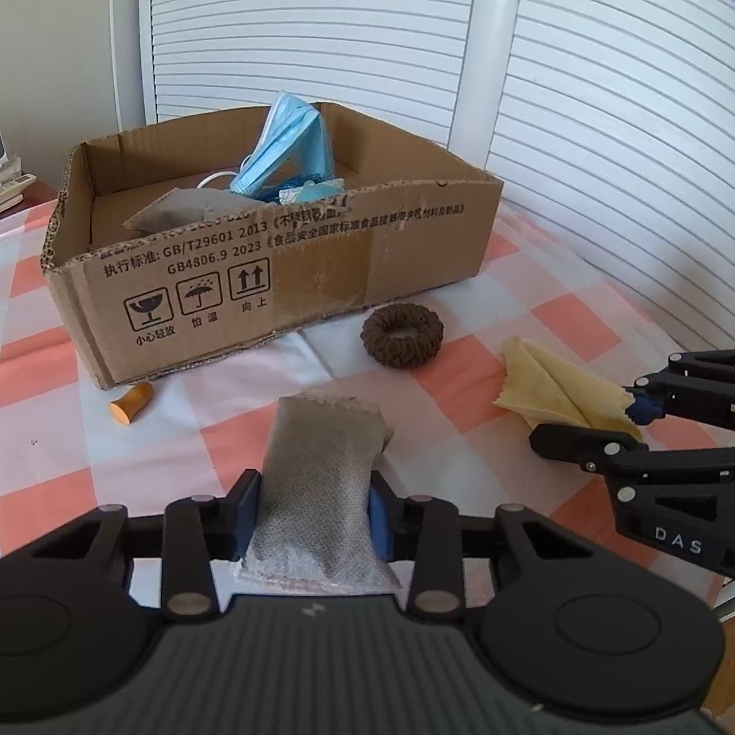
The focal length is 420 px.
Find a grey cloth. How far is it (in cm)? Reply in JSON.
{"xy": [312, 537], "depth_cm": 12.6}
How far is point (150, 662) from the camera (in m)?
0.045
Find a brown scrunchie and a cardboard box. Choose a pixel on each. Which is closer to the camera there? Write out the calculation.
Brown scrunchie: at (391, 350), depth ≈ 21.4 cm
Cardboard box: at (174, 299), depth ≈ 18.0 cm
Compare the depths: 18.0 < 21.4
Closer to the camera: cardboard box
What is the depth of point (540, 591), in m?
0.057
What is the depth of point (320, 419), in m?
0.159
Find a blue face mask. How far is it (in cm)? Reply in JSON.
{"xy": [294, 131], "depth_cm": 26.7}
